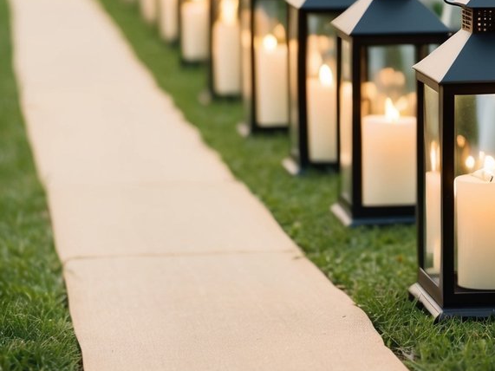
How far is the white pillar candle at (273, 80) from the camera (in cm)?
464.8
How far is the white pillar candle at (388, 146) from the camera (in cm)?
351.8
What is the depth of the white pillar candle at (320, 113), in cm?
409.0
